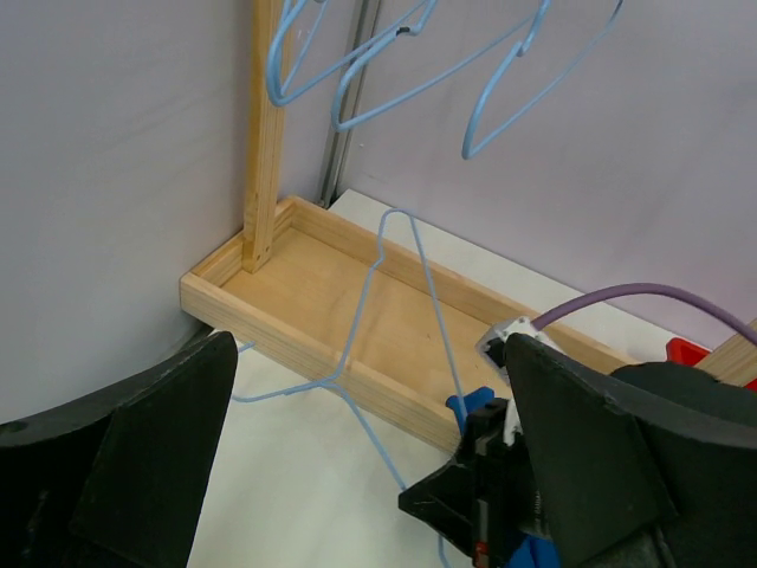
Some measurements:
the wooden post near (266, 118) distance from fingertips = 38.2 centimetres
